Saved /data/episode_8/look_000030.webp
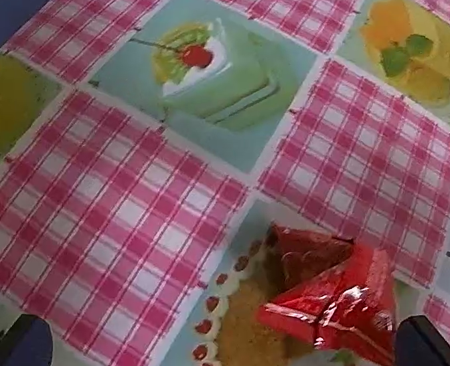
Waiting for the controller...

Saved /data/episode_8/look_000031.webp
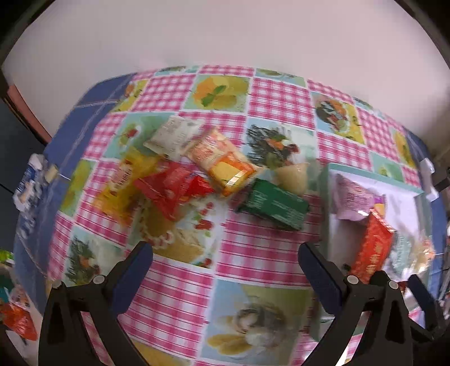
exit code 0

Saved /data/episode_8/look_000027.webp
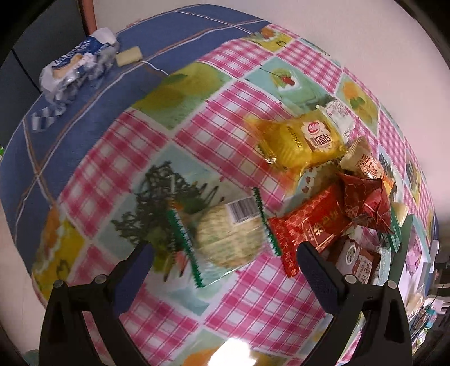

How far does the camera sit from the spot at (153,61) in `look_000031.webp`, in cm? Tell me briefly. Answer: That's 33.5 centimeters.
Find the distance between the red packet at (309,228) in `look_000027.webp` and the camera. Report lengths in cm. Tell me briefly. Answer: It's roughly 14.3 centimeters from the lens.
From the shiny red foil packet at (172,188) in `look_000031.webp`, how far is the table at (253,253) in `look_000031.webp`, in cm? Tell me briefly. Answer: approx 11.5 centimeters
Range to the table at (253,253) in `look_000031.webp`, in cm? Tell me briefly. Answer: 18.8 centimeters or so.
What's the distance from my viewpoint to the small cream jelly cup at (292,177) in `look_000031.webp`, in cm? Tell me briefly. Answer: Somewhere near 19.1 centimeters.
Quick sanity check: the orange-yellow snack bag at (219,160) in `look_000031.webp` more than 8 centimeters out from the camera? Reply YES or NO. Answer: YES
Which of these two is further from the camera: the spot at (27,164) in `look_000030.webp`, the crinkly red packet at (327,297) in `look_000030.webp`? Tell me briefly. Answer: That's the spot at (27,164) in `look_000030.webp`.
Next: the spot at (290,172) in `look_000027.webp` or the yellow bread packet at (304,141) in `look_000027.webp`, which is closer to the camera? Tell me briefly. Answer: That's the yellow bread packet at (304,141) in `look_000027.webp`.
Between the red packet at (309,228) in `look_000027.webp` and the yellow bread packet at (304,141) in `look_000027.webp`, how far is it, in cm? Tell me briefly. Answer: roughly 7.8 centimeters
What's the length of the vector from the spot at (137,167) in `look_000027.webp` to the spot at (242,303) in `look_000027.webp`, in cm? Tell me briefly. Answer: My estimate is 15.4 centimeters.
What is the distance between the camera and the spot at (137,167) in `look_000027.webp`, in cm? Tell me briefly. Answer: Roughly 14.0 centimeters from the viewpoint.
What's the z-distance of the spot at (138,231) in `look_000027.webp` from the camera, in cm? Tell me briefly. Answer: The camera is 13.0 centimeters from the spot at (138,231) in `look_000027.webp`.
